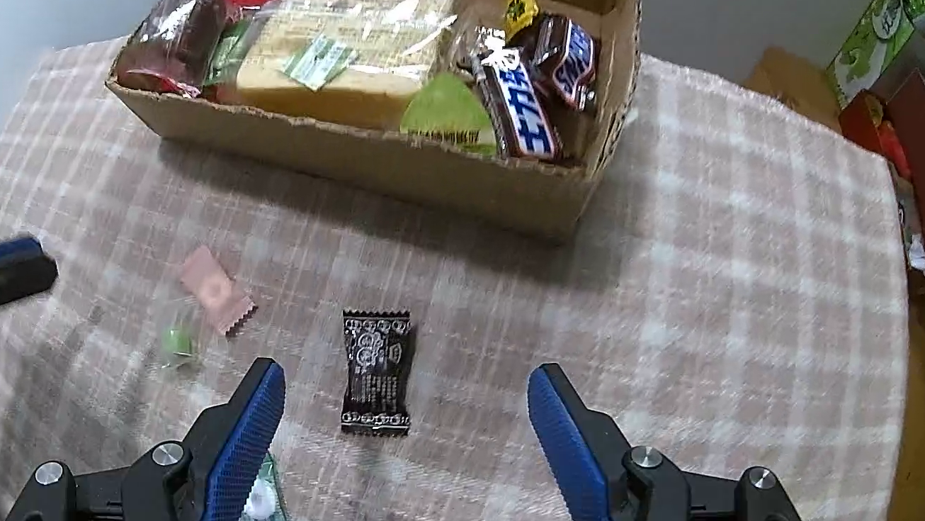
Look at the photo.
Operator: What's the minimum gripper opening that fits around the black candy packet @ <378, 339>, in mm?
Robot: 24
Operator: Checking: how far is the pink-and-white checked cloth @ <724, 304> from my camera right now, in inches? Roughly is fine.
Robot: 6
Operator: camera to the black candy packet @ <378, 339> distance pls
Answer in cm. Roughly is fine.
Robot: 18
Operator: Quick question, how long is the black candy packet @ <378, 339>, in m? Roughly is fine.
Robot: 0.05
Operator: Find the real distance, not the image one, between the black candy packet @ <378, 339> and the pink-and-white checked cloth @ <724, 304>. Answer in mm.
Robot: 162
